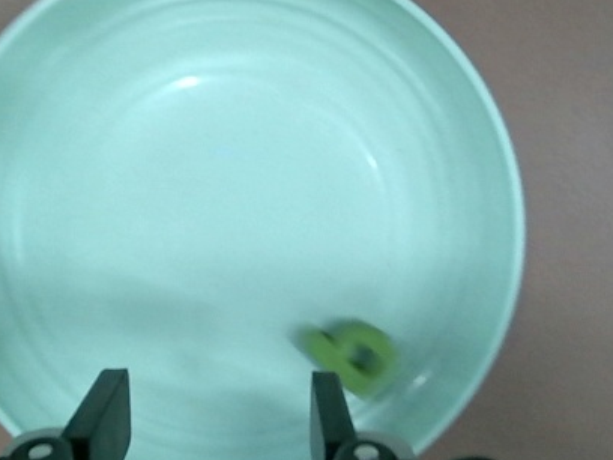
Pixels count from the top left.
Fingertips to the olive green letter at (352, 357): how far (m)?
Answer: 0.067
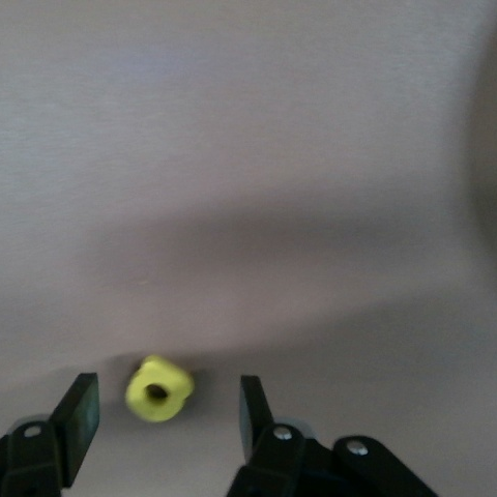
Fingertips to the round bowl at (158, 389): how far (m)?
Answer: 0.017
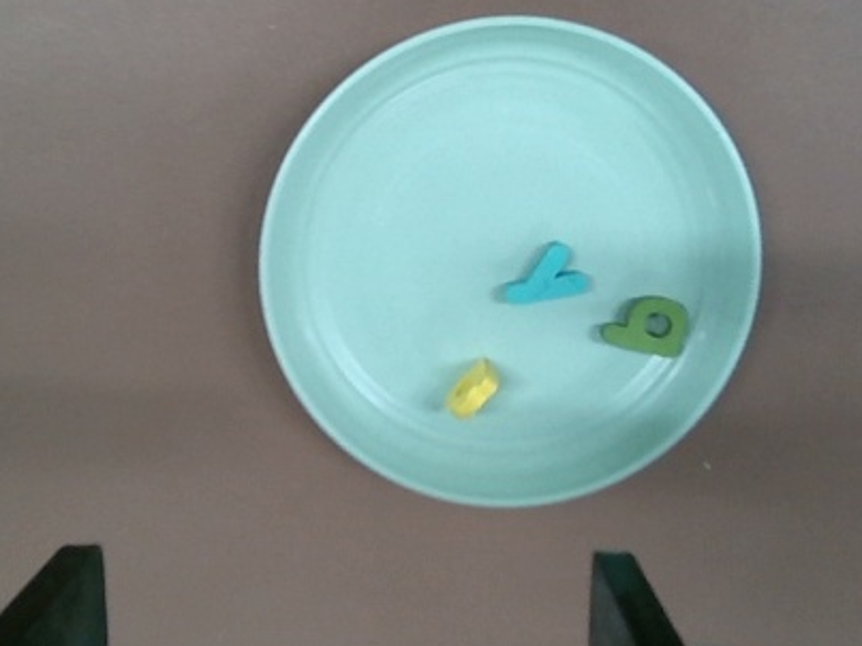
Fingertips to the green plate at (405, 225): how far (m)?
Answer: 0.197
